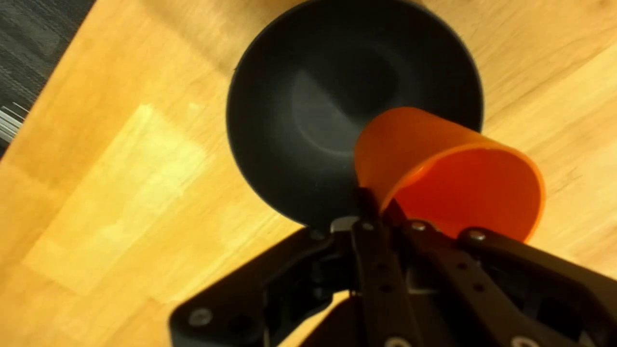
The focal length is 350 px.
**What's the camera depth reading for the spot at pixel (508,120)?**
About 298 mm from the camera.

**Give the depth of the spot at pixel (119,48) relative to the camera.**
Estimated at 284 mm.

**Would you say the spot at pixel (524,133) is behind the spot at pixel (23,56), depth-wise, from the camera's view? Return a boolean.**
false

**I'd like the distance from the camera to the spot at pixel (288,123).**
Around 298 mm.

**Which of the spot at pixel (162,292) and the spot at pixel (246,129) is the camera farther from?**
the spot at pixel (162,292)

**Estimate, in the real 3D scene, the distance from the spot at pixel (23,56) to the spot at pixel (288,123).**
Roughly 1245 mm.

